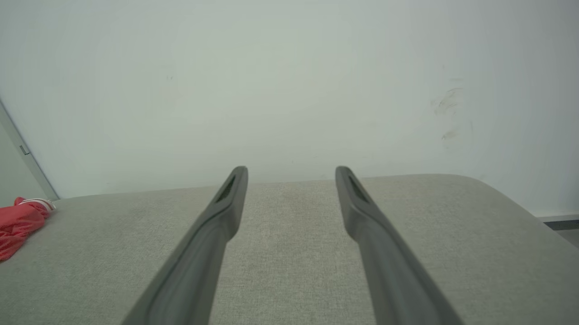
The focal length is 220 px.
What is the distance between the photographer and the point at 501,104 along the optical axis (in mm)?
548

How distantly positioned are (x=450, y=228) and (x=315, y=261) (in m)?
0.201

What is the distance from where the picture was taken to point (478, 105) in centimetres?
55.5

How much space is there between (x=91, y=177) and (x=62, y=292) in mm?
638

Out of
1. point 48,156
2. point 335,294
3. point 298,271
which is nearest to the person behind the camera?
point 335,294

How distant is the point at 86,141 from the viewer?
696 millimetres

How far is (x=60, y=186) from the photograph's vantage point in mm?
785

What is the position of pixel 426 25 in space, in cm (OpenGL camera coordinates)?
(31.8, 31.7, -49.5)

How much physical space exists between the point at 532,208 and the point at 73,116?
147.6cm

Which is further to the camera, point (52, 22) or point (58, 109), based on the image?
point (58, 109)

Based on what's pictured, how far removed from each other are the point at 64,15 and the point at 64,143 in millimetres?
399

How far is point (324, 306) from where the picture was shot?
227 mm

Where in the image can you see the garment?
(18, 224)

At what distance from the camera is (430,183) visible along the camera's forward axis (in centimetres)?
42.7

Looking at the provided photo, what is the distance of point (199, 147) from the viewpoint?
66.8 centimetres

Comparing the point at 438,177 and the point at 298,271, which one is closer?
the point at 298,271

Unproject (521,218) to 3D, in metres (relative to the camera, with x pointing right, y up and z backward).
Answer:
(0.358, -0.087, -0.322)

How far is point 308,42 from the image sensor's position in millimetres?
531
